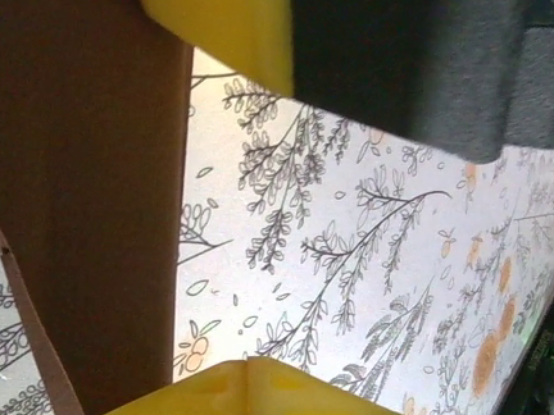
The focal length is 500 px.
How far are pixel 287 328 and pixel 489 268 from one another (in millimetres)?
184

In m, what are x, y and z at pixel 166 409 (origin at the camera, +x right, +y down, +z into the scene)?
(-0.016, 0.030, 0.072)

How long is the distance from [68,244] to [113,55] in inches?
1.41

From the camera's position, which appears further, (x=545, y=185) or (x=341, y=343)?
(x=545, y=185)

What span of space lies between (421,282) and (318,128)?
10.5 centimetres

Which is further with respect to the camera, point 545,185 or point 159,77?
point 545,185

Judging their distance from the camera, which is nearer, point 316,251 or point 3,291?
point 3,291

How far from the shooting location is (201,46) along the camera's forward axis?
0.275ft

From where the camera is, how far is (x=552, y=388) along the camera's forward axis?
15.24 inches

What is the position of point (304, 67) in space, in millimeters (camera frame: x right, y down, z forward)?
(4, -21, 74)

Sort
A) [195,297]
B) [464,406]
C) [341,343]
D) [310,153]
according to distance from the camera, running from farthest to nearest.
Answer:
[464,406] > [341,343] > [310,153] > [195,297]

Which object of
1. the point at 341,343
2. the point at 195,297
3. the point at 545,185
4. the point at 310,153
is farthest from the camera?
the point at 545,185

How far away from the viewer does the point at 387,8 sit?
68 mm

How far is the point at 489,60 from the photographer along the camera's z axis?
0.071m

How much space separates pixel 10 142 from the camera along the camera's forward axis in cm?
7.9

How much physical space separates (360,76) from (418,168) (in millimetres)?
134

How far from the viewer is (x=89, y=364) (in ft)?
0.301

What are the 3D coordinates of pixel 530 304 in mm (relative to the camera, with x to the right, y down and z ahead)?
(186, 71, 382)

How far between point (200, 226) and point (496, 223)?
224 millimetres

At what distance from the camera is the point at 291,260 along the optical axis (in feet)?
0.476

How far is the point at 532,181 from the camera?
33.4cm

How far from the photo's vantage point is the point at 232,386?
80 millimetres
